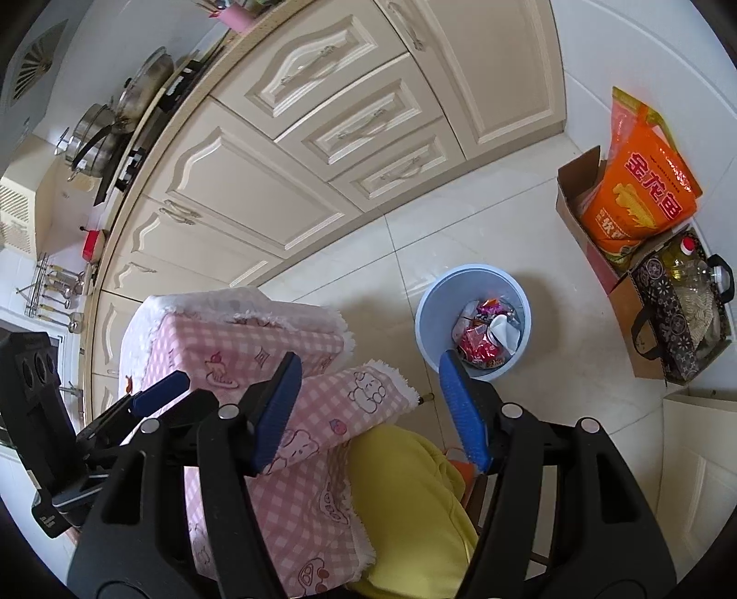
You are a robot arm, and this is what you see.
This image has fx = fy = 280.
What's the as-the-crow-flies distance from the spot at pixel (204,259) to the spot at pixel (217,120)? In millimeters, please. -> 659 mm
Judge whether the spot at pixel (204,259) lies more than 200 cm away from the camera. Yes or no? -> no
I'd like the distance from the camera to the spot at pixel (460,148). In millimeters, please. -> 786 mm
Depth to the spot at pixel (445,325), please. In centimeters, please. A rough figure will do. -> 72 cm
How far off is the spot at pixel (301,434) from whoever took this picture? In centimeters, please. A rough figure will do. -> 29 cm
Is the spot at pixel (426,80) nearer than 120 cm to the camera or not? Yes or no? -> yes
